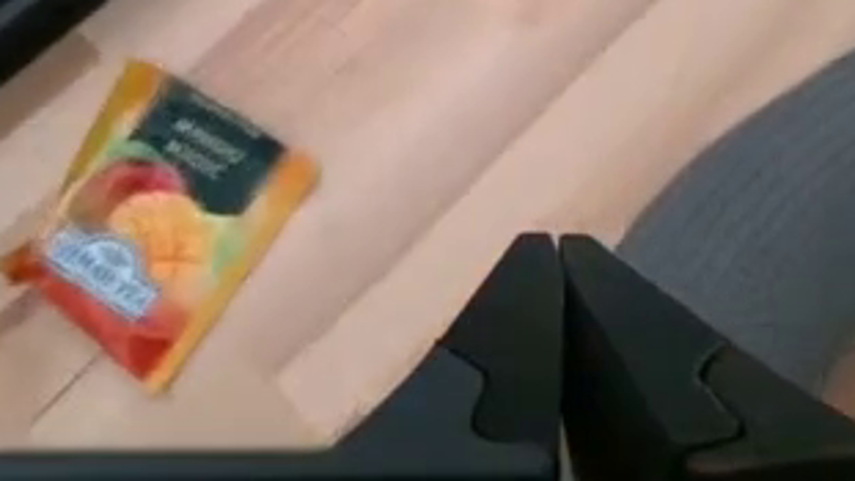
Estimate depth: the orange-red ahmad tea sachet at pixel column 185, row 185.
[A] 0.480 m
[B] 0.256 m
B
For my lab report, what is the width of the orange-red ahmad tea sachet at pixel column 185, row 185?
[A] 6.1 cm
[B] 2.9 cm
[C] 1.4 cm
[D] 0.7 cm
A
